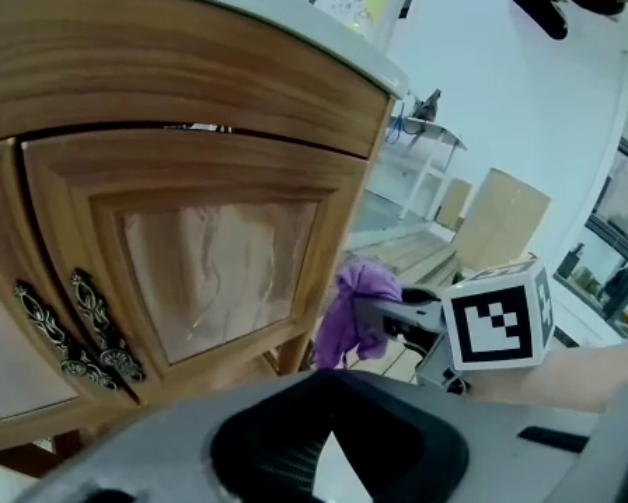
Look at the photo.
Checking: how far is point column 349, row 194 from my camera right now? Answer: about 233 mm
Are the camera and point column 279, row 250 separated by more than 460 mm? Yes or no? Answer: no
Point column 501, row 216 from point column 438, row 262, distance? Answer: about 902 mm
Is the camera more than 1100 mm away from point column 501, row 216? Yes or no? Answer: yes
